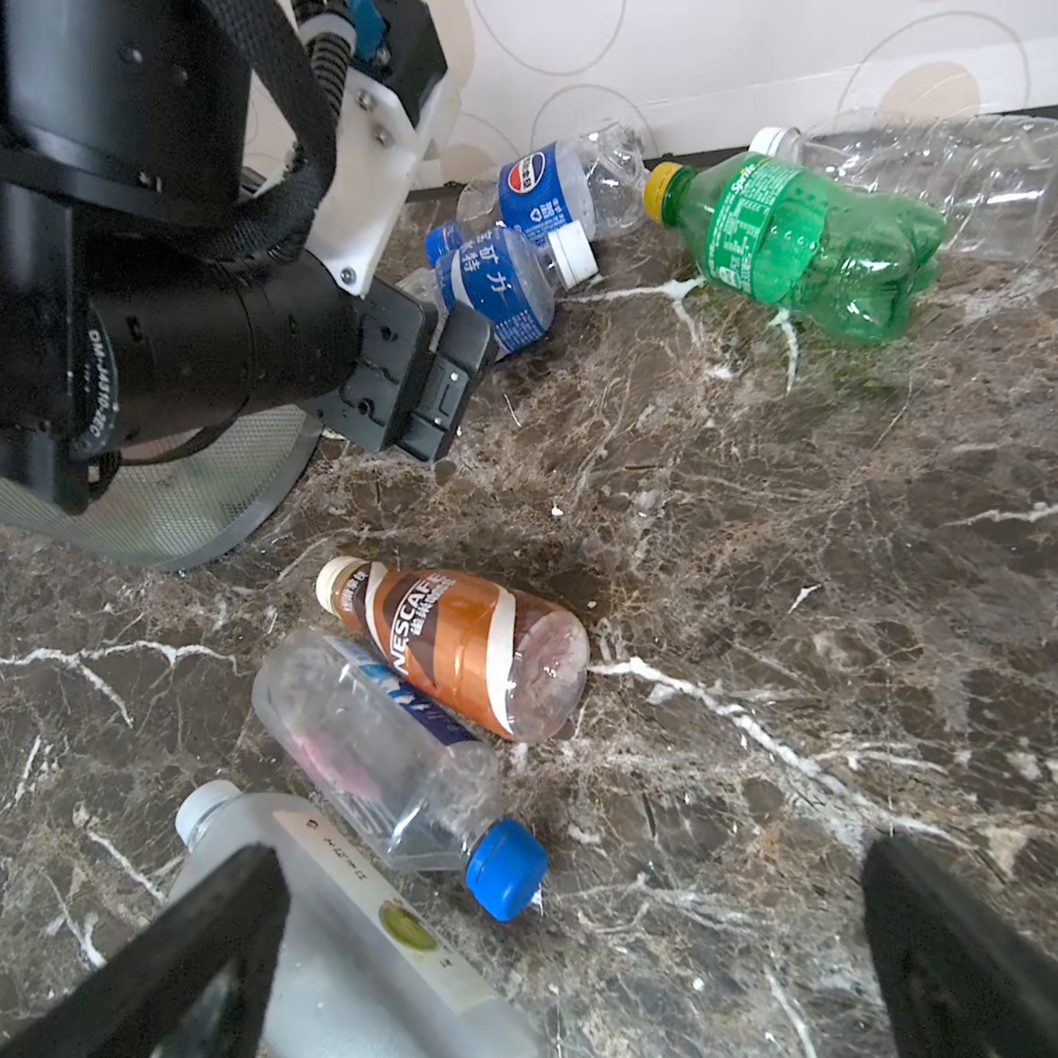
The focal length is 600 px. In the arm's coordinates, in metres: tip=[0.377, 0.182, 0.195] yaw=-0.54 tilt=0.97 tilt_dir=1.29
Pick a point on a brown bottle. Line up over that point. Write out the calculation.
Brown bottle: pixel (459, 640)
Where the gripper would land: (723, 856)
Gap right in the image ≈ -0.093 m
Gap up in the image ≈ 0.079 m
Image right, in the arm's axes = (cos(yaw), sin(yaw)) = (cos(-0.54), sin(-0.54)) = (0.858, -0.514)
Image up, in the arm's axes = (-sin(yaw), cos(yaw)) = (0.514, 0.858)
Move = gap right · image right + gap up · image up = -0.093 · (0.858, -0.514) + 0.079 · (0.514, 0.858) = (-0.039, 0.116) m
Target = tip + move = (0.377, 0.182) + (-0.039, 0.116) = (0.338, 0.298) m
Length of the move = √((-0.039)² + 0.116²) = 0.122 m
Already lined up (within 0.02 m)? 0.122 ≥ 0.02, so no
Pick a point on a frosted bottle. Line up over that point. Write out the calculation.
Frosted bottle: pixel (347, 937)
Where the gripper would land: (723, 856)
Gap right in the image ≈ -0.146 m
Gap up in the image ≈ -0.025 m
Image right, in the arm's axes = (cos(yaw), sin(yaw)) = (cos(-0.54), sin(-0.54)) = (0.858, -0.514)
Image up, in the arm's axes = (-sin(yaw), cos(yaw)) = (0.514, 0.858)
Move = gap right · image right + gap up · image up = -0.146 · (0.858, -0.514) + (-0.025) · (0.514, 0.858) = (-0.138, 0.054) m
Target = tip + move = (0.377, 0.182) + (-0.138, 0.054) = (0.239, 0.236) m
Length of the move = √((-0.138)² + 0.054²) = 0.148 m
Already lined up (within 0.02 m)? 0.148 ≥ 0.02, so no
